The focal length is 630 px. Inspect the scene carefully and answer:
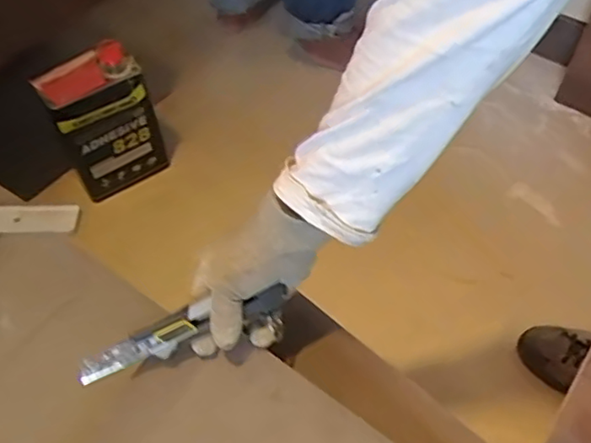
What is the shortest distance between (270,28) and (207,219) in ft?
1.589

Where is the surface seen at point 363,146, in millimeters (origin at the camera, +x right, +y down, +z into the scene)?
(47, -51, 430)

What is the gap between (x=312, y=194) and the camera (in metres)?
0.471

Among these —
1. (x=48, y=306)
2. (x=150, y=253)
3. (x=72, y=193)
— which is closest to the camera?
(x=48, y=306)

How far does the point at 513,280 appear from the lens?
113.3 cm

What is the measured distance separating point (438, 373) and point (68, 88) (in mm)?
769

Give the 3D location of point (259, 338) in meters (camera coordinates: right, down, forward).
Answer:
(-0.033, 0.108, 0.578)

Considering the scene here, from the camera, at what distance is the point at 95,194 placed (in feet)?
4.033

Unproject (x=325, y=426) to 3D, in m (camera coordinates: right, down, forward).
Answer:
(0.027, 0.181, 0.553)

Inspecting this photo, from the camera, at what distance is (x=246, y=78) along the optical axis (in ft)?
4.568

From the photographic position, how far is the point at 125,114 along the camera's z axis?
113.3 centimetres

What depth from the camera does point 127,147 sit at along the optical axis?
119.2 cm

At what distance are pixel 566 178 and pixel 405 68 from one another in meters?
0.910

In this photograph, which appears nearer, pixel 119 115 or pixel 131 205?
pixel 119 115

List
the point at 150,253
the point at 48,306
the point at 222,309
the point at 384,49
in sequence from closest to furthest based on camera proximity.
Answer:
the point at 384,49, the point at 222,309, the point at 48,306, the point at 150,253

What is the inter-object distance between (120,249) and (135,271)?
5.9cm

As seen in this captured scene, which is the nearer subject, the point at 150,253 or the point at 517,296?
the point at 517,296

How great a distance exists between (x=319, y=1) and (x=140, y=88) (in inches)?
16.12

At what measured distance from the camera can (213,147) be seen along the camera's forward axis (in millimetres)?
1334

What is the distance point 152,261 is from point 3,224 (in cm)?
59.7

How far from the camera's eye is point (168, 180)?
4.233ft

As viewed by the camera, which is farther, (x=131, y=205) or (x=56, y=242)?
(x=131, y=205)

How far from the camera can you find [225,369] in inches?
22.64
